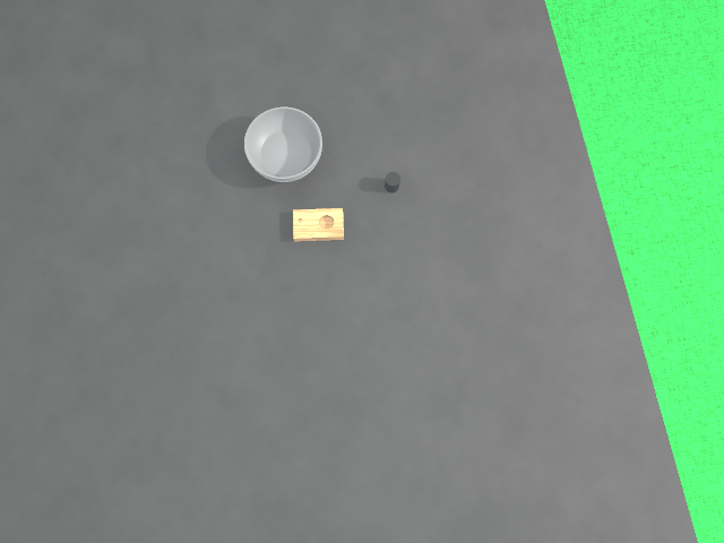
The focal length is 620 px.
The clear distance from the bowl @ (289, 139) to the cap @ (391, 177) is 3.8 inches.
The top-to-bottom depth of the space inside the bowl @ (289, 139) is 1.4 inches.
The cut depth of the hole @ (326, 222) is 0.4 inches.
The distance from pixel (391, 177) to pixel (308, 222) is 5.2 inches.
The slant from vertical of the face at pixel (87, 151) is 90 deg.
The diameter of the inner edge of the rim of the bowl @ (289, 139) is 4.0 inches.
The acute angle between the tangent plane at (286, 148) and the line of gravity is 90 deg.
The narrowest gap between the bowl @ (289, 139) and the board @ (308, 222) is 1.5 inches.
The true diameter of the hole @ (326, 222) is 0.8 inches.
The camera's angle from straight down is 14 deg.
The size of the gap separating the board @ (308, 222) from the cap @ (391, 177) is 2.7 inches.
